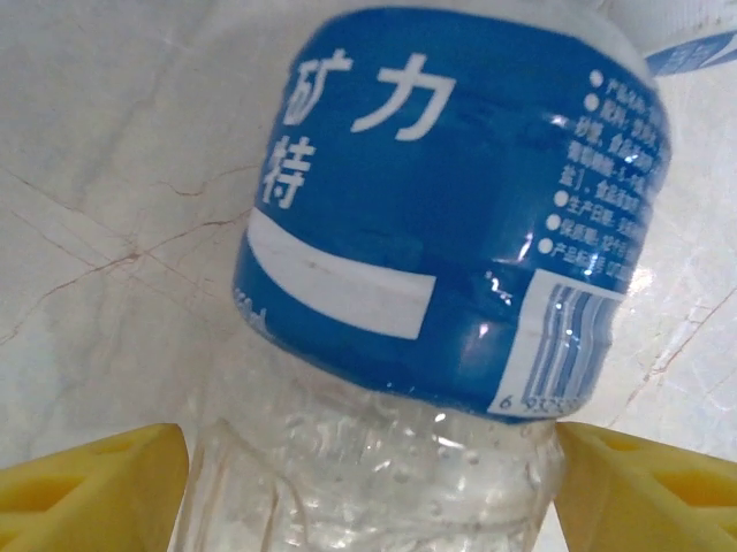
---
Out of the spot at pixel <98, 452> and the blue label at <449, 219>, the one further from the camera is the spot at pixel <98, 452>.
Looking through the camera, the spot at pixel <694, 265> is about 4.7 inches away.
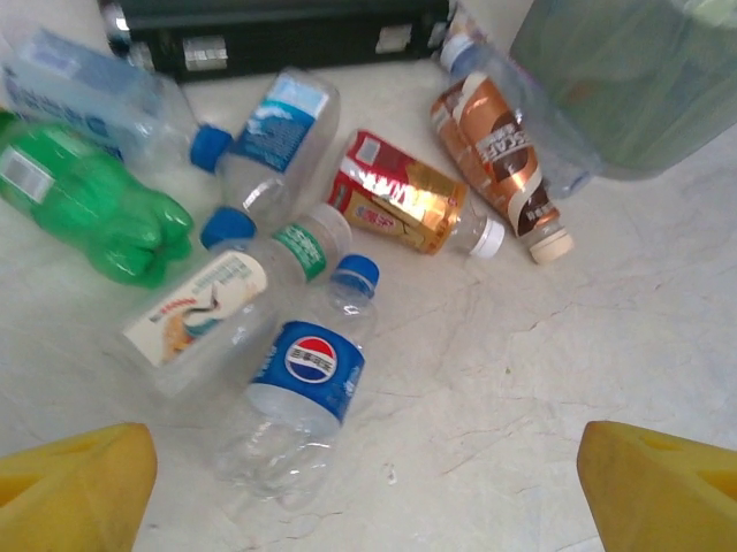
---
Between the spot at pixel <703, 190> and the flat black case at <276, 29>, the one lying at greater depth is the spot at pixel <703, 190>.
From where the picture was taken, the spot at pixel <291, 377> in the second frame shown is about 9.1 inches away.
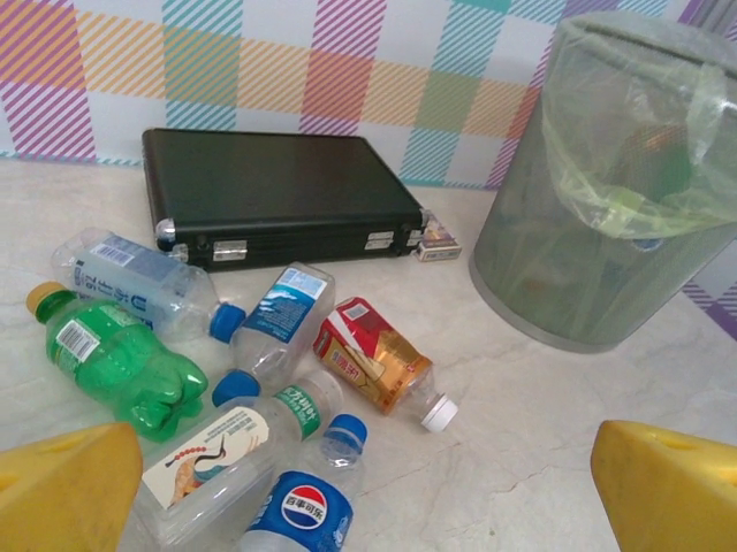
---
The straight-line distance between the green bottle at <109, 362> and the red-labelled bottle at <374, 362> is 7.5 inches.
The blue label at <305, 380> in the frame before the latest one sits 9.2 inches from the camera.
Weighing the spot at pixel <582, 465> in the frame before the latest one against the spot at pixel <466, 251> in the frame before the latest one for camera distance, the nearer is the spot at pixel <582, 465> in the frame before the latest one.
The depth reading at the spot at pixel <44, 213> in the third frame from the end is 4.2 inches.
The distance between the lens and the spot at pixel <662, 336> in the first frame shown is 4.8 inches.
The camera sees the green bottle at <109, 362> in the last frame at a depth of 12.0 inches.
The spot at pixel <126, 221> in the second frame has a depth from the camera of 10.0 inches.
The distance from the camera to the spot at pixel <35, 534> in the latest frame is 2.6 inches.
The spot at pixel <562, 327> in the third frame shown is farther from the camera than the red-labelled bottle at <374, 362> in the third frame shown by 4.8 inches.
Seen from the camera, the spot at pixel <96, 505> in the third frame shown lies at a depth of 3.1 inches.
